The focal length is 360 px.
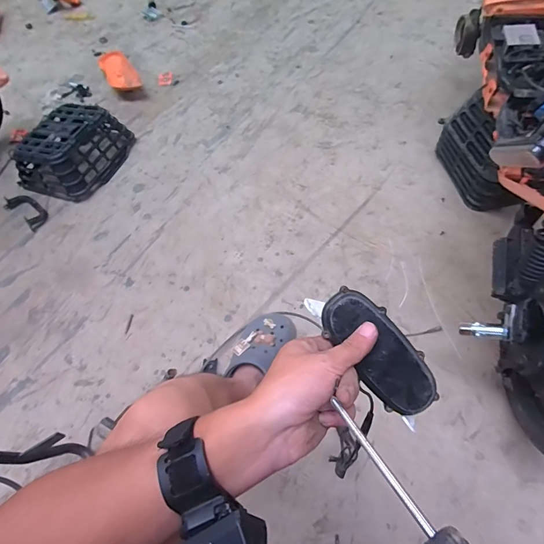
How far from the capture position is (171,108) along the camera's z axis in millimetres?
1268

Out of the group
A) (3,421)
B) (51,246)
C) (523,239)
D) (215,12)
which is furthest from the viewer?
(215,12)

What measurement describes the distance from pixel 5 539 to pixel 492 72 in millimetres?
1117

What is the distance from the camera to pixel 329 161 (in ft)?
3.591

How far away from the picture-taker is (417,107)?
3.939ft

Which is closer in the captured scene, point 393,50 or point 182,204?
point 182,204

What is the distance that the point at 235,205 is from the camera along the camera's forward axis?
1022mm

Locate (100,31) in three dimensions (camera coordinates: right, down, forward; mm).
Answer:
(-741, -1042, 1554)

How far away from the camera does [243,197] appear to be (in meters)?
1.038

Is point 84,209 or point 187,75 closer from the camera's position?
point 84,209

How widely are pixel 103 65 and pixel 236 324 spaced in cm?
118.1

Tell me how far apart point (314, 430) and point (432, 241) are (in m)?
0.784

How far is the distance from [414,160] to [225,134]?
1.958ft

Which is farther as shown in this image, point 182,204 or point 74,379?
point 182,204

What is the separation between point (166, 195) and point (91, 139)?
10.27 inches

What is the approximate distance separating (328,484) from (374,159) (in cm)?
87.7

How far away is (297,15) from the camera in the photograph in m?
1.549

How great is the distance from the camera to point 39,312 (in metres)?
0.858

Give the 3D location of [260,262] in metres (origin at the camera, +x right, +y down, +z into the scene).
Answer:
(-0.029, -0.025, 0.928)

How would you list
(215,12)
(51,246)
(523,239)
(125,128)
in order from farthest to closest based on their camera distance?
(215,12) > (125,128) > (51,246) > (523,239)

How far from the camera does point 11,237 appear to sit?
97.6cm

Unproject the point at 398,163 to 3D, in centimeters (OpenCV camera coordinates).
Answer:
(38.0, -32.6, 107.8)

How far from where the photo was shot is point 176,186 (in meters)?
1.073
